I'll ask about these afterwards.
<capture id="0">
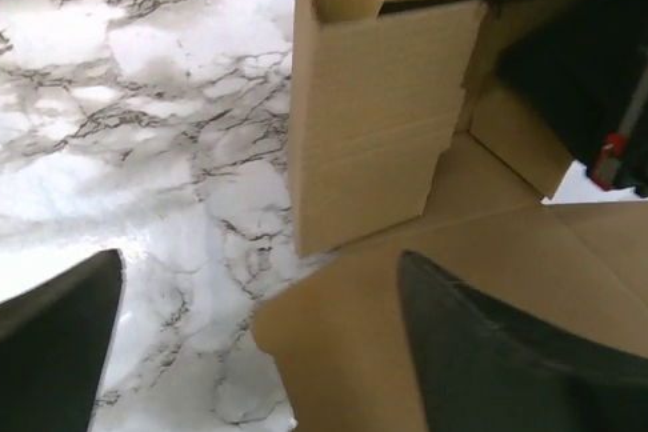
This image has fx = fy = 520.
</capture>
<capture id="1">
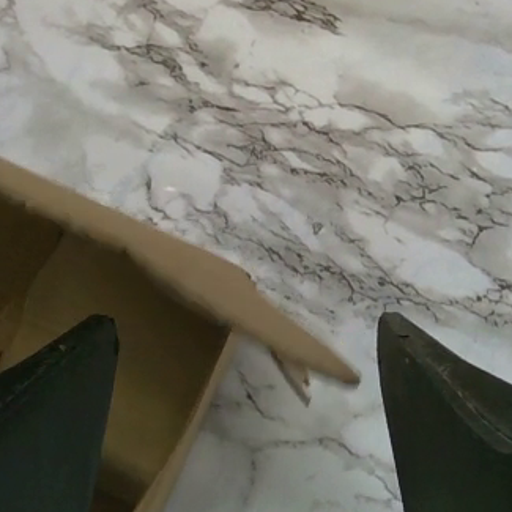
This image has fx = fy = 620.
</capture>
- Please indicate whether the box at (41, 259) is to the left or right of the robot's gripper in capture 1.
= left
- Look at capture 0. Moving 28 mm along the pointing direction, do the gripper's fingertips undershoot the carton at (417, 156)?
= yep
